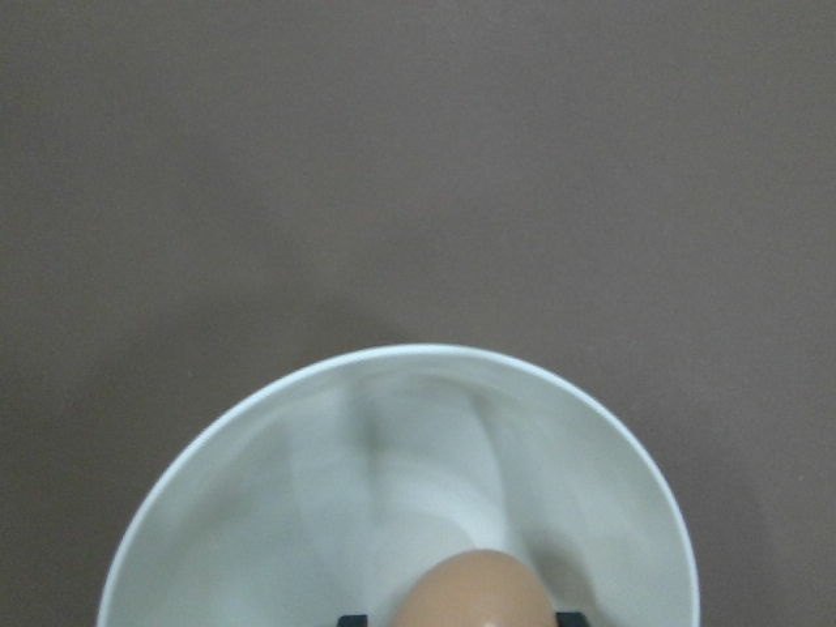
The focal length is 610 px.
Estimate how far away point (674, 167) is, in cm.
17.5
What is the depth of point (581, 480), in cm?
15.9
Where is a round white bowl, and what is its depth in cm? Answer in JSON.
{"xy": [382, 463], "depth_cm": 16.2}
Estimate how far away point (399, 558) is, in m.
0.164
